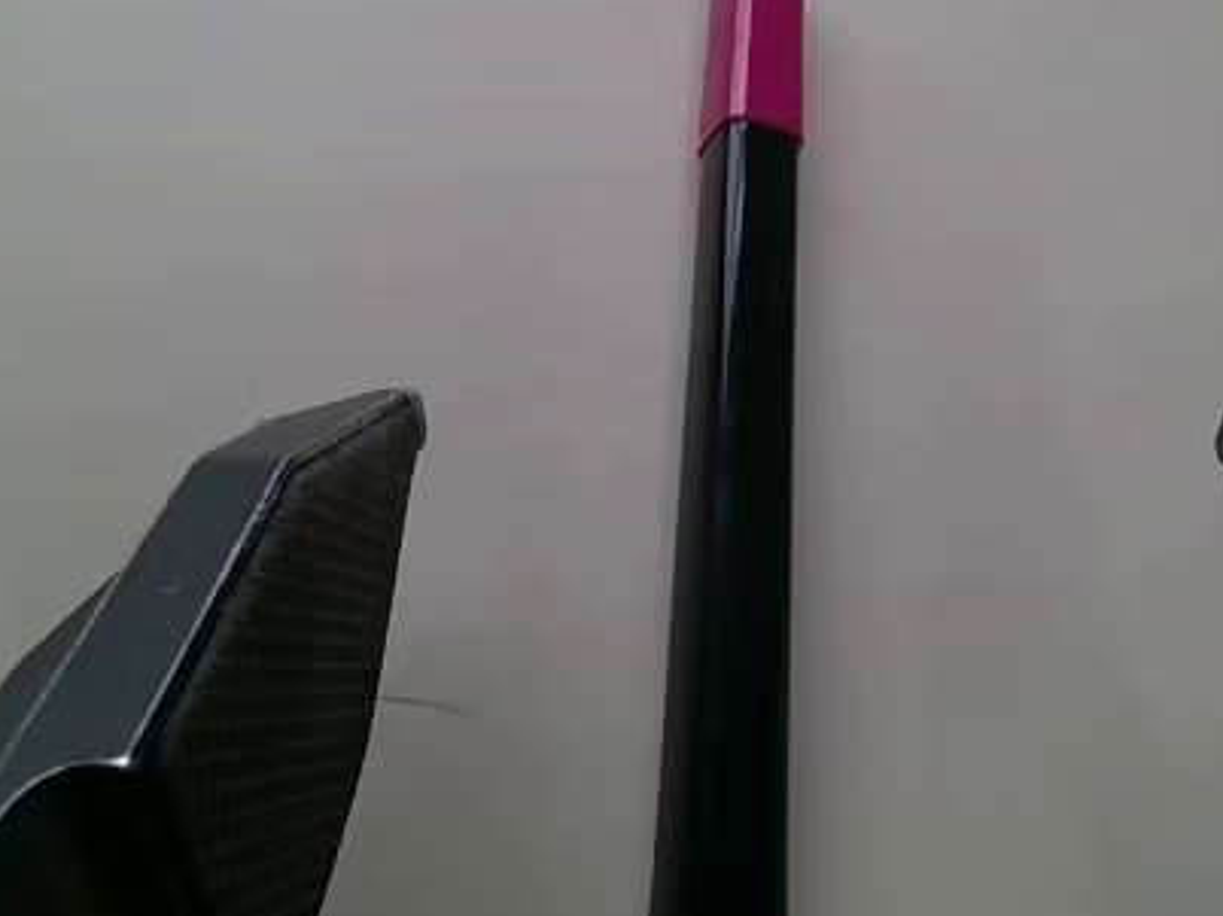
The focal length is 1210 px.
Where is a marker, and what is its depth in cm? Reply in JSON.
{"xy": [731, 561], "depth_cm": 11.6}
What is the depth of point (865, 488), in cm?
13.2
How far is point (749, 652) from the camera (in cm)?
11.3
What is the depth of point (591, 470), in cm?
12.7
